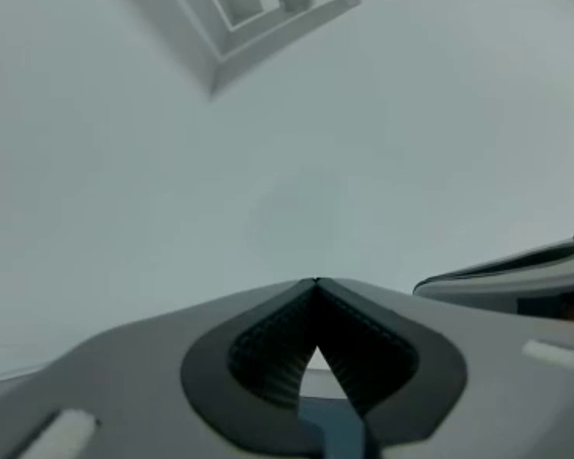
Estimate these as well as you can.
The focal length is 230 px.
Q: How far into the scene is the spot at [270, 86], counting from the camera? I need it in inches. Roughly is fine. Say it as you would aloud.
A: twenty-five inches
Q: Depth to the spot at [397, 93], please. I need it in inches. Roughly is fine. Say it as you would aloud.
A: twenty-one inches
Q: Estimate the depth separation of the spot at [317, 93] relative to the spot at [127, 158]. I need it in inches. Roughly is fine. Say it as you would aloud.
A: six inches
Q: What is the distance between the camera and the spot at [143, 47]? I need it in inches. Roughly is fine. Say it as you would aloud.
A: sixteen inches
Q: The spot at [317, 93] from the spot at [143, 47], distance? I need it in inches. Roughly is fine. Say it as you would aloud.
A: nineteen inches
Q: What's the camera depth reading for the spot at [185, 284]? I need it in inches. Roughly is fine. Say it as you would aloud.
A: twenty-four inches
